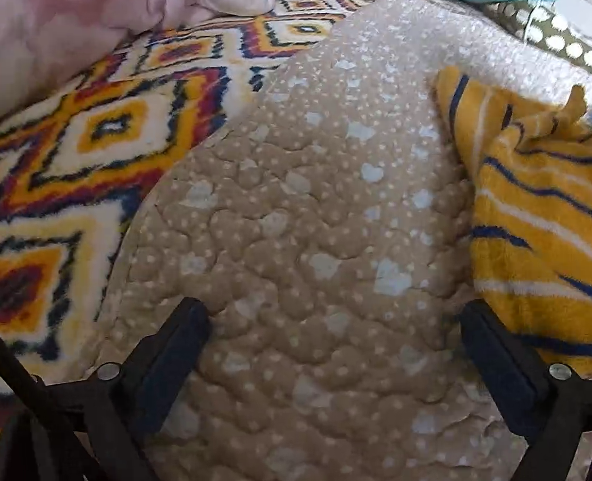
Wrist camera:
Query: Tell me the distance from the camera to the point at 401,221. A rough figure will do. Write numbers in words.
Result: Fifteen centimetres
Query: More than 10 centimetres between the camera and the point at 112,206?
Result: Yes
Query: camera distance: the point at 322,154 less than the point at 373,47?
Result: Yes
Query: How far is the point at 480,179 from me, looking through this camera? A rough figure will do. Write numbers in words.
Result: Thirteen centimetres
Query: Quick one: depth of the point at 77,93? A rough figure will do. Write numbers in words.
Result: Twenty-one centimetres
